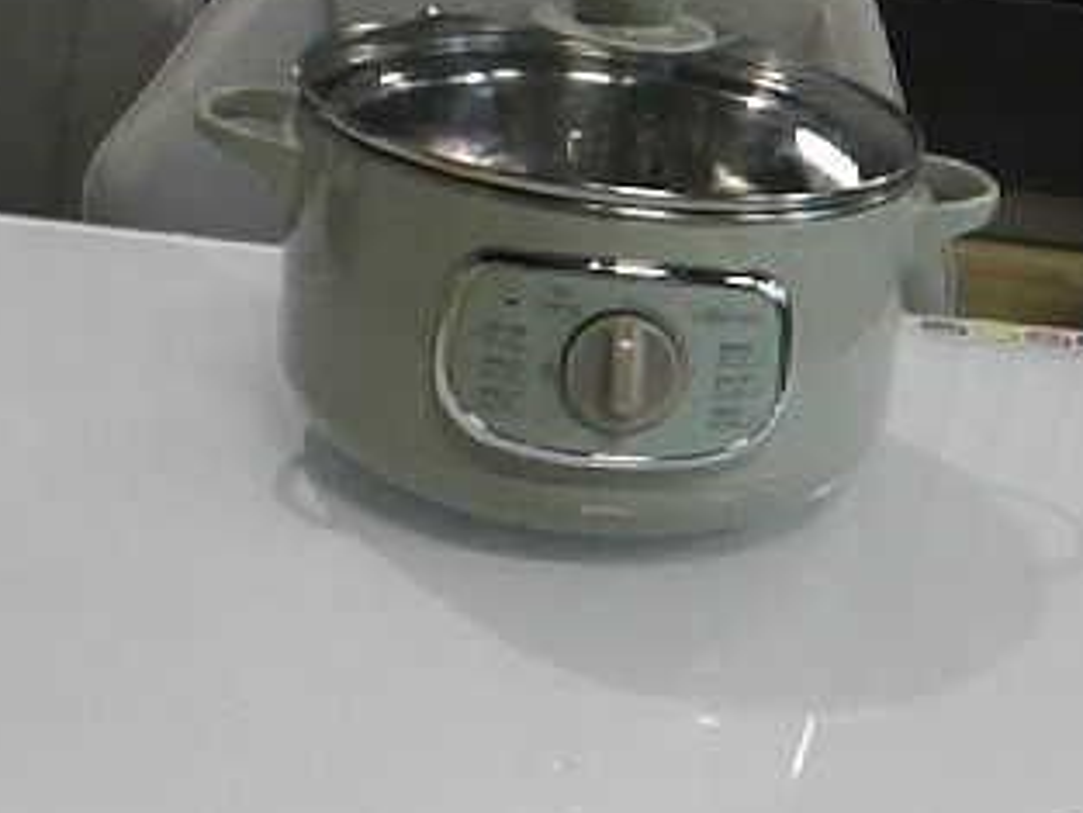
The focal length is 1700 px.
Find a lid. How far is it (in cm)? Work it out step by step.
Pixel: (728, 126)
Edge pixels: (303, 92), (917, 145)
Apparent size = √((917 - 303)² + (145 - 92)²) = 616 px
Physical size ≈ 23.0 cm
Distance from the camera = focal length × physical size / apparent size = 1700 × 23.0 / 616 = 63.5 cm
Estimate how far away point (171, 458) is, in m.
0.66
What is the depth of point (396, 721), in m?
0.53
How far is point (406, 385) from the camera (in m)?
0.59
